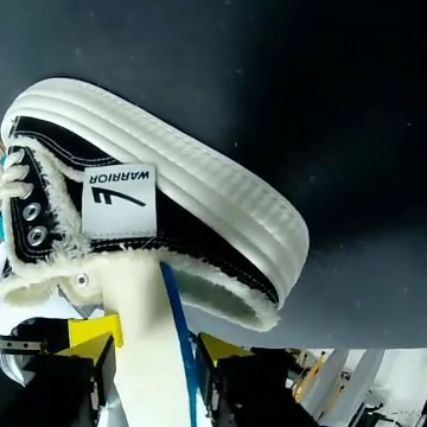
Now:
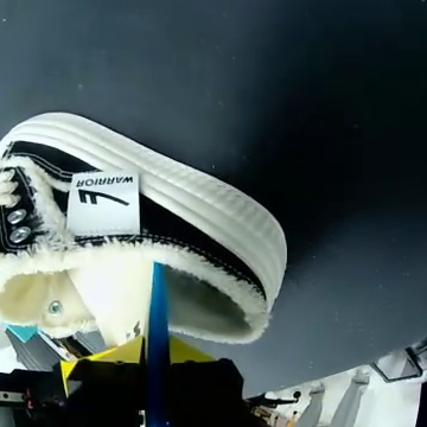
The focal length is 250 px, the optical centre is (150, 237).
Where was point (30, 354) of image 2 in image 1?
hidden
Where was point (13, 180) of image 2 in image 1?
[24, 163]
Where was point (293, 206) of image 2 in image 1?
[323, 196]
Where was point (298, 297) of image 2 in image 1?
[321, 276]
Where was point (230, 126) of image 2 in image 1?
[254, 101]
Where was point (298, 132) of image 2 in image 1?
[335, 119]
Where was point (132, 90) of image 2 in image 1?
[136, 55]
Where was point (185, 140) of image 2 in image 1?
[203, 111]
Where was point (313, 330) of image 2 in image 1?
[333, 307]
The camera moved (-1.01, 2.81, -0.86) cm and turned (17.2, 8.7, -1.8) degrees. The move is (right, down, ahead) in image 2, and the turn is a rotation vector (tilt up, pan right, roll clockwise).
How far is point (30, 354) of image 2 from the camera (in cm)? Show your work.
Same point in image 1: hidden, so can't triangulate
Depth ≈ 228.9 cm
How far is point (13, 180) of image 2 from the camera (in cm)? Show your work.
Same point in image 1: (24, 163)
Lens distortion: too large to triangulate
Depth ≈ 14.7 cm
